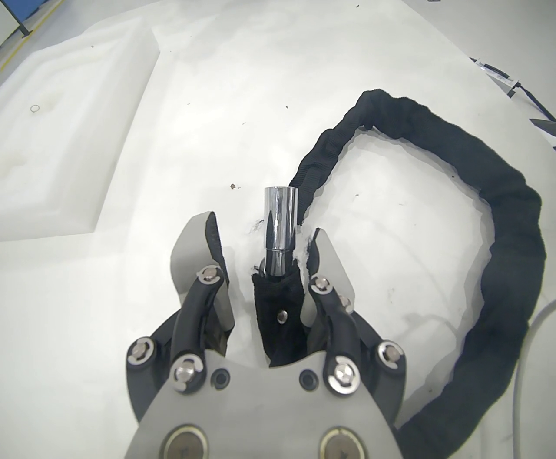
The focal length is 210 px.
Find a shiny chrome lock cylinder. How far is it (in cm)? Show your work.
Position in the image: (281, 212)
Opposite edges: (281, 186), (281, 276)
Size in pixels = 276 - 186 = 90 px
True size ≈ 4.6 cm
Distance from the camera = focal length × true size / size in pixels = 210 × 4.6 / 90 = 10.7 cm
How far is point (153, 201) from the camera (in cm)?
17.7
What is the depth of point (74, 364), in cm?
13.0
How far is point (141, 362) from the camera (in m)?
0.064
